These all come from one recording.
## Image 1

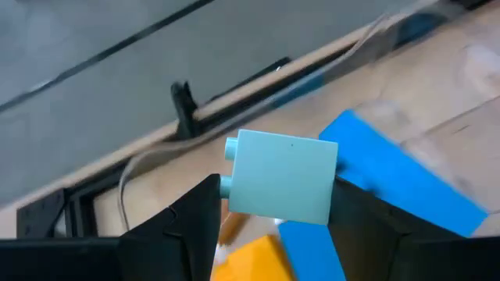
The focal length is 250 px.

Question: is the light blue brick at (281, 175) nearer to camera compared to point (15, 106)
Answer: yes

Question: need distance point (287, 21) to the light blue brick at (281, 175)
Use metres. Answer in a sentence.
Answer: I'd say 1.54 m.

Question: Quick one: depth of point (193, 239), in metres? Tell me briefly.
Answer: 0.07 m from the camera.

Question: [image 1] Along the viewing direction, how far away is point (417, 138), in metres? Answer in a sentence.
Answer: It's 0.24 m away.

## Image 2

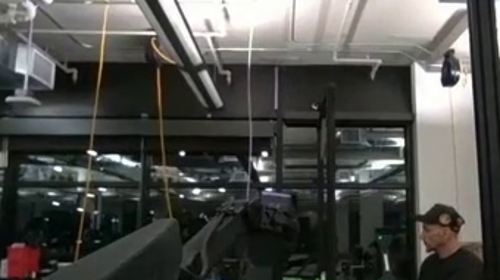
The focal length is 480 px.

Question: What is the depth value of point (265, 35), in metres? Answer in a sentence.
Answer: Point (265, 35) sits about 4.43 m away.

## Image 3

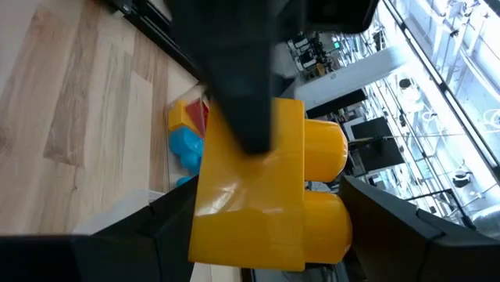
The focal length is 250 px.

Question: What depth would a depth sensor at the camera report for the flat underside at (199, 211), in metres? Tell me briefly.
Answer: About 0.09 m.

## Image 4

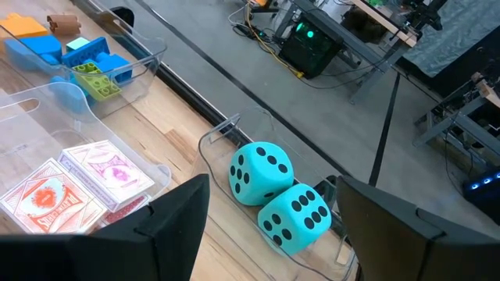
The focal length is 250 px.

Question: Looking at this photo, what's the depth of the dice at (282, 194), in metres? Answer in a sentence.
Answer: That's 0.37 m.

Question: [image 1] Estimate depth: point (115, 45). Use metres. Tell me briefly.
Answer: Maybe 1.73 m.

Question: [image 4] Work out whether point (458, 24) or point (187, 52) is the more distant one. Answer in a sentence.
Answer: The more distant is point (458, 24).

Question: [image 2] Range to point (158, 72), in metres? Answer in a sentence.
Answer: It's 5.18 m away.

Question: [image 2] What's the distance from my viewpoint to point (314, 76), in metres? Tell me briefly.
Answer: Somewhere near 5.02 m.

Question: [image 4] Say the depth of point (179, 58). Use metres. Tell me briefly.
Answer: Approximately 2.07 m.

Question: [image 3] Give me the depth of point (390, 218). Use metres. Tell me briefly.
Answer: 0.07 m from the camera.

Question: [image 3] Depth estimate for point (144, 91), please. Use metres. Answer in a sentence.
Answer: I'd say 0.41 m.

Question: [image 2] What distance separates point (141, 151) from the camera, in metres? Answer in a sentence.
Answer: Point (141, 151) sits about 5.06 m away.

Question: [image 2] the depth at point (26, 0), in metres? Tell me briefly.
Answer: Somewhere near 3.96 m.

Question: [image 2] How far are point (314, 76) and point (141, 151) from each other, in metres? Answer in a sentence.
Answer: It comes to 1.94 m.

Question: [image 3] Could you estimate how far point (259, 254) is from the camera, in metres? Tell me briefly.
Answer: 0.08 m, roughly.

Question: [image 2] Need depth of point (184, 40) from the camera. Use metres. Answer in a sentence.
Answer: Point (184, 40) sits about 2.99 m away.

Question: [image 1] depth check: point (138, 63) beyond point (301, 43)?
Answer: yes

